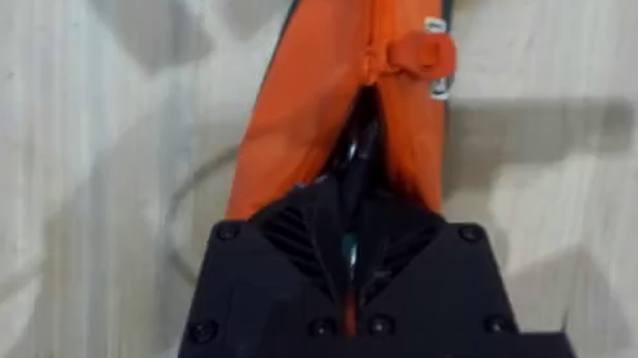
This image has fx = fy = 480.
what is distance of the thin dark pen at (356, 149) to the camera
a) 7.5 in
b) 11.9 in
a)
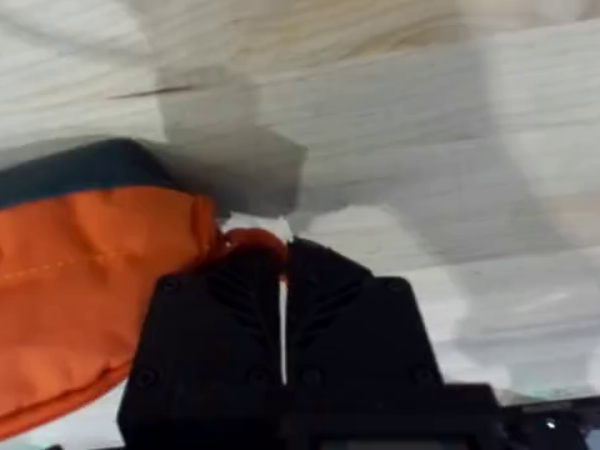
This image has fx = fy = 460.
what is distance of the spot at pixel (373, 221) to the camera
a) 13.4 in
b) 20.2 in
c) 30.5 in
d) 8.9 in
d)
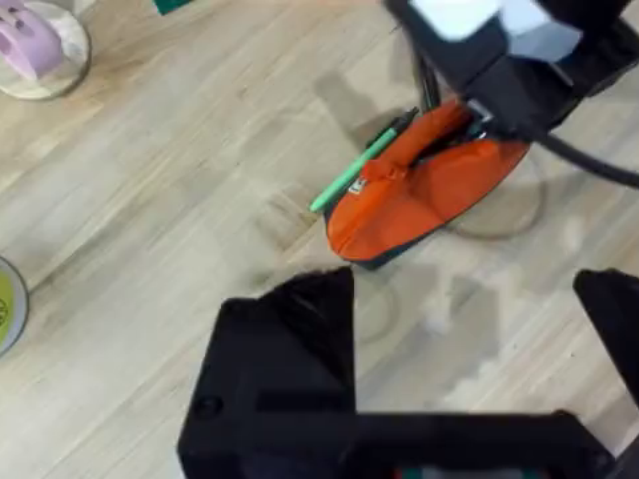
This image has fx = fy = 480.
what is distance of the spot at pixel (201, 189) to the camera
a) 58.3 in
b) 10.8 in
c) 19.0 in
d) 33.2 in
c)
